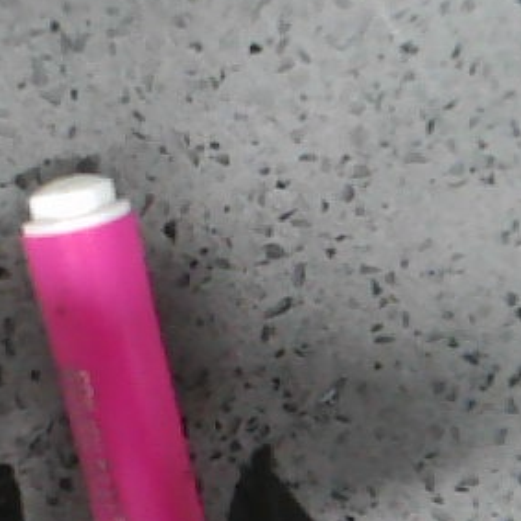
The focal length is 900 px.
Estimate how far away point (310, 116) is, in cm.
13.6
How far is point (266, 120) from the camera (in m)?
0.135
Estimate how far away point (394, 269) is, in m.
0.142
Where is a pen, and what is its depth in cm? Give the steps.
Position in the image: (104, 404)
Edge pixels: (84, 480), (188, 456)
Size in the image = sqrt((188 - 84)**2 + (480 - 456)**2) = 107 px
Actual size ~ 1.5 cm
Depth = focal length * actual size / size in the image = 900 * 1.5 / 107 = 12.6 cm
